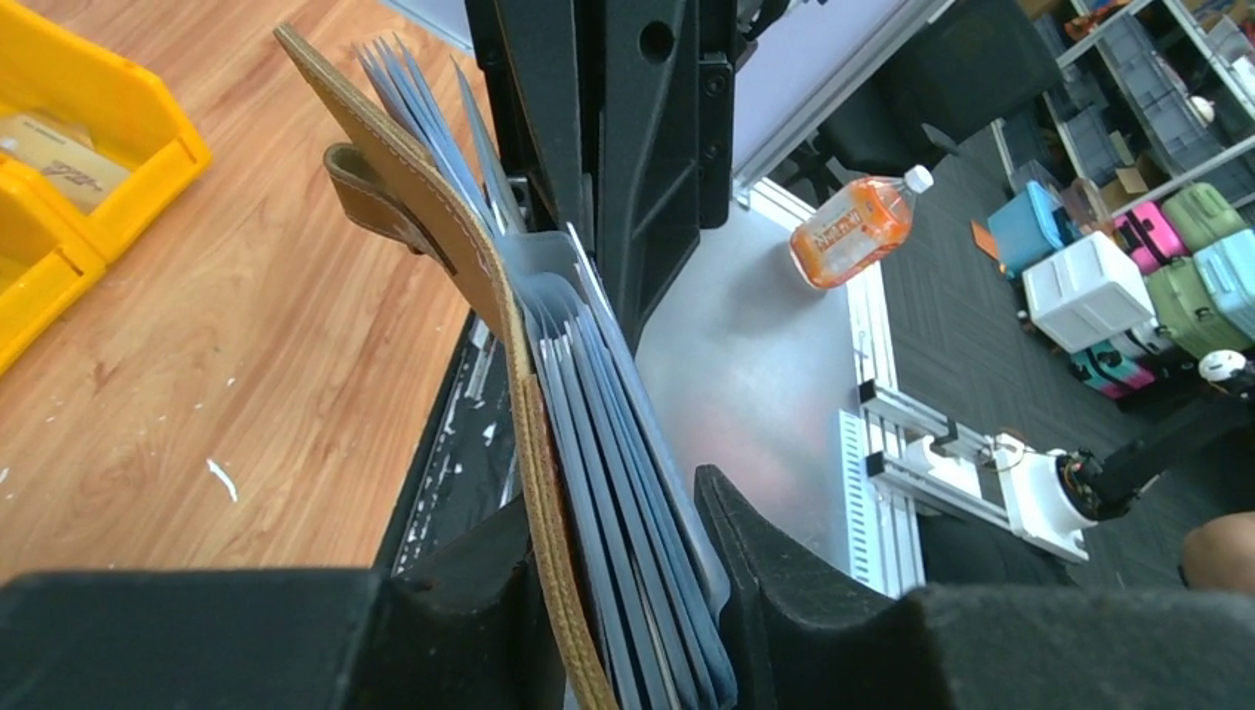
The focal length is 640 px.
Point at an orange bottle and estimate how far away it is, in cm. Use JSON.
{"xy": [856, 228], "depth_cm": 83.3}
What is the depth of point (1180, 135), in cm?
352.6
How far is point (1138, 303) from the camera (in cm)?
315.9
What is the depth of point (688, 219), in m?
0.181
